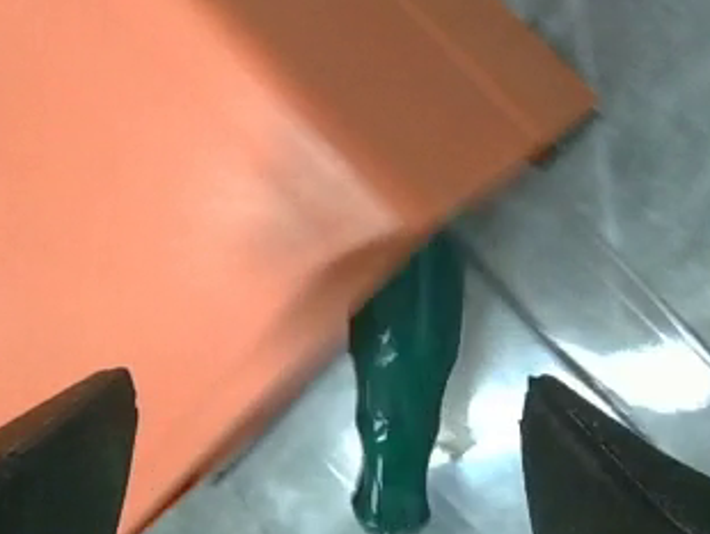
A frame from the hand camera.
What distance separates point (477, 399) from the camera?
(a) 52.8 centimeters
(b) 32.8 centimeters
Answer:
b
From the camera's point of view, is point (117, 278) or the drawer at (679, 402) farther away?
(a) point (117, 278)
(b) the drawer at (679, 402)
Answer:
b
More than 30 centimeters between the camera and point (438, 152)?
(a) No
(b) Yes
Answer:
a
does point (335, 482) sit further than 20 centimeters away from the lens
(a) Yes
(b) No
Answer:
a
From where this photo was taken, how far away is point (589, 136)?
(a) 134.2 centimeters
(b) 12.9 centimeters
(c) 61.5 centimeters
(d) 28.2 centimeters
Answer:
d
